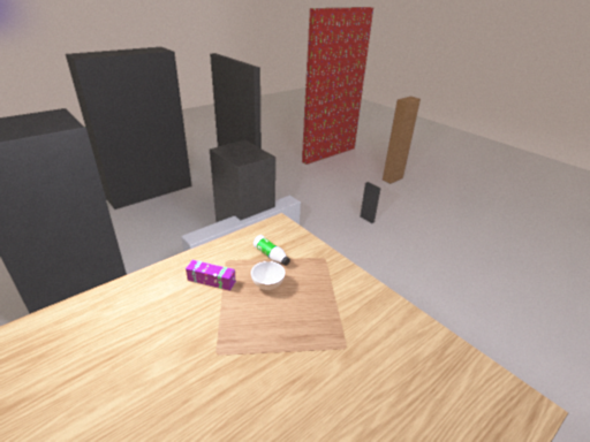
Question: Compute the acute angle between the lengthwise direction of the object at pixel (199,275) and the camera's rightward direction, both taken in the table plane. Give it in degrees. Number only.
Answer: 16

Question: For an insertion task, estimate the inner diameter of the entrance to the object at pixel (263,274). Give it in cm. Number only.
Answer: 9.4

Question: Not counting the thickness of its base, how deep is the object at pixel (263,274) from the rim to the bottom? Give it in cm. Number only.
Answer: 4.8

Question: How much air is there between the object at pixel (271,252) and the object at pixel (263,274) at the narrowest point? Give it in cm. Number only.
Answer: 3.9

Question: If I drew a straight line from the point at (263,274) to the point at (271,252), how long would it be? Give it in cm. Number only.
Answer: 8.5

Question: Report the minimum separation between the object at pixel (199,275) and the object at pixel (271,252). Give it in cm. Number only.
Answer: 13.8

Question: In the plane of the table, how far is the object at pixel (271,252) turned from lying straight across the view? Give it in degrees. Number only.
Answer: 46

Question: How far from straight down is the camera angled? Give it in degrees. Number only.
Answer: 56

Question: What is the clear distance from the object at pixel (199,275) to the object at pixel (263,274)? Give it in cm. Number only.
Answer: 5.0

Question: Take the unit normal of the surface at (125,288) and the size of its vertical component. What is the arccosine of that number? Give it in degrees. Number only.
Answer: 0

